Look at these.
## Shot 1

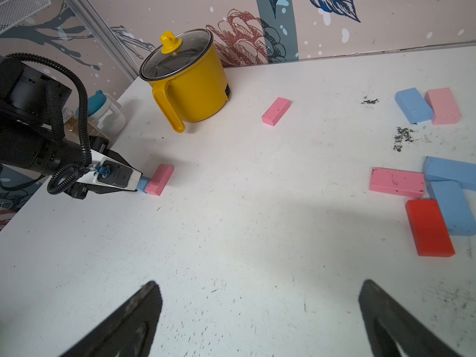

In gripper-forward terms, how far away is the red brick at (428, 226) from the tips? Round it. 12cm
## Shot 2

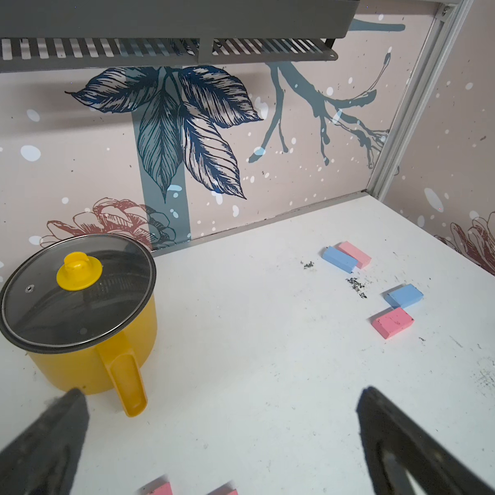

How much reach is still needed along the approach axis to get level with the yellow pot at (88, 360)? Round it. 15cm
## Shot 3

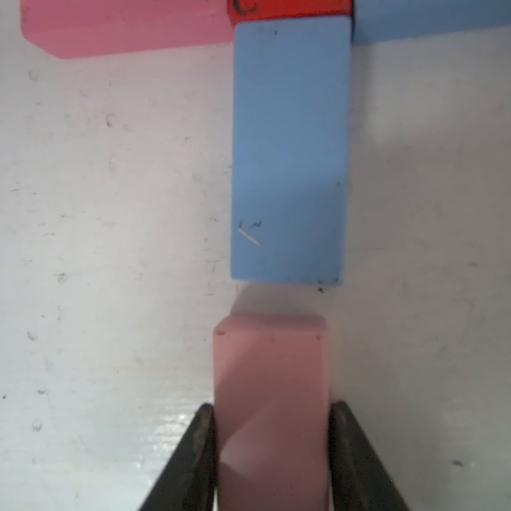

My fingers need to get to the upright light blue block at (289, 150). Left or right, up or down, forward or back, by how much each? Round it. Right: 0cm / up: 7cm / forward: 2cm
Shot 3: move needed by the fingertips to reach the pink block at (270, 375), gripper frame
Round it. Left: 0cm / up: 2cm / back: 0cm
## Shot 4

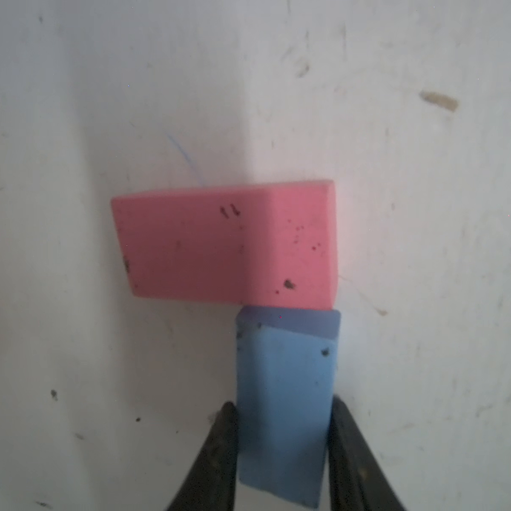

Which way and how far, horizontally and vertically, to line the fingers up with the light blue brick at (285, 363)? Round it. Right: 0cm / up: 3cm
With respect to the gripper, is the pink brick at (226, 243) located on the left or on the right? Left
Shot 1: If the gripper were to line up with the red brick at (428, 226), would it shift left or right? Right
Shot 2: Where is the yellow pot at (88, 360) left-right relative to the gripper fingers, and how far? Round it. Left: 14cm
